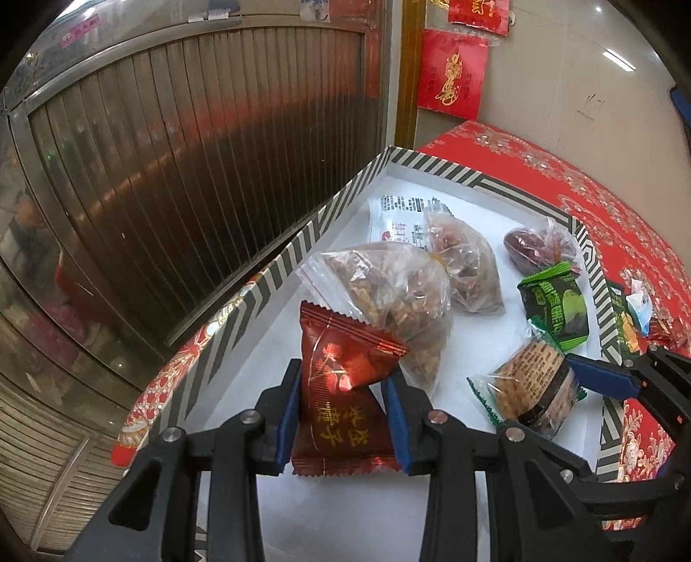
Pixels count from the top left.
What's the camera's distance to the point at [518, 120], in metres? Leave out the unit.

0.447

Tell me if the point at [404, 128] is beyond 0.31 meters from the camera.

Yes

the depth at the point at [328, 510], in metres? Leave out the unit.

0.092

